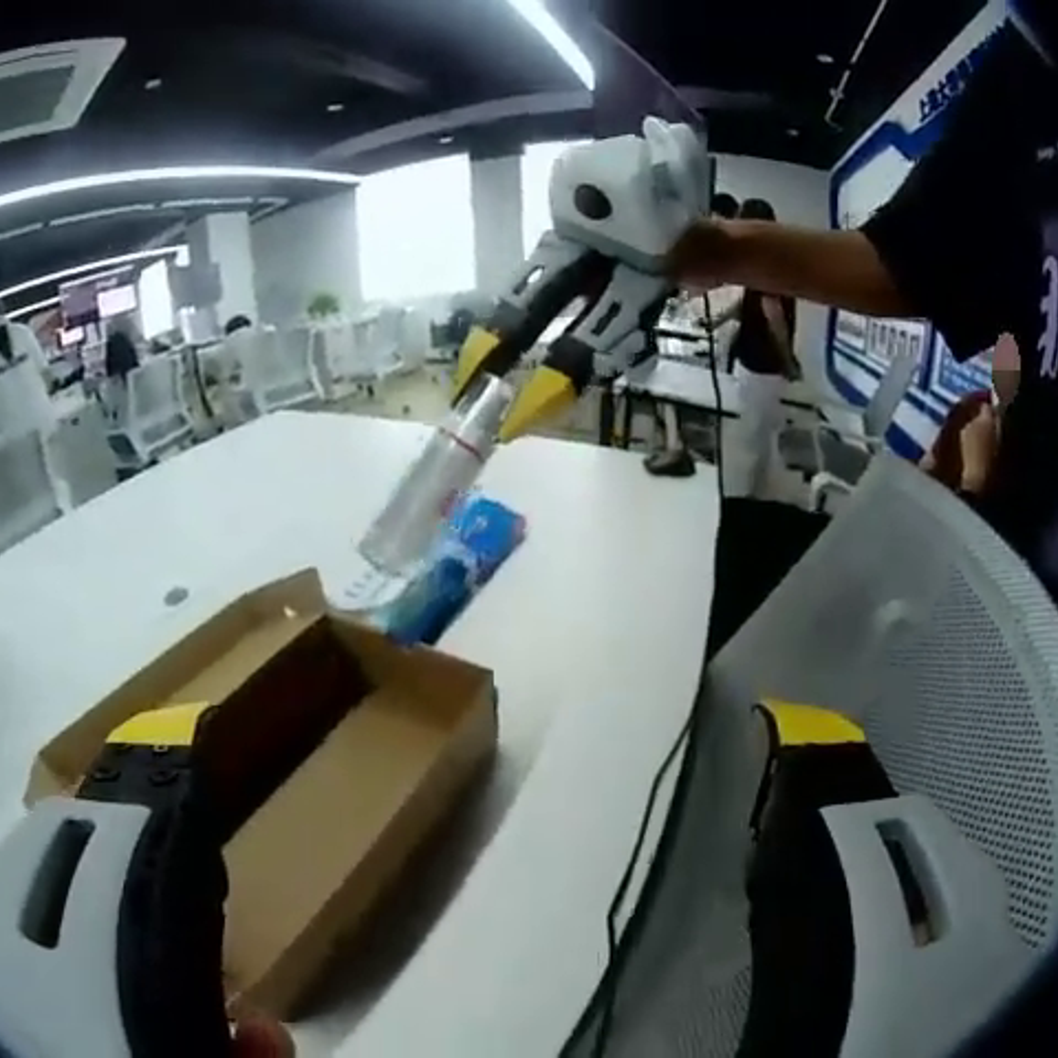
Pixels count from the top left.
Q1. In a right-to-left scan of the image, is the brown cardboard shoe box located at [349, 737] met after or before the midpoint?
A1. after

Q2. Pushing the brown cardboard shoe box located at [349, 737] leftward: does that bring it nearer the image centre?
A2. no

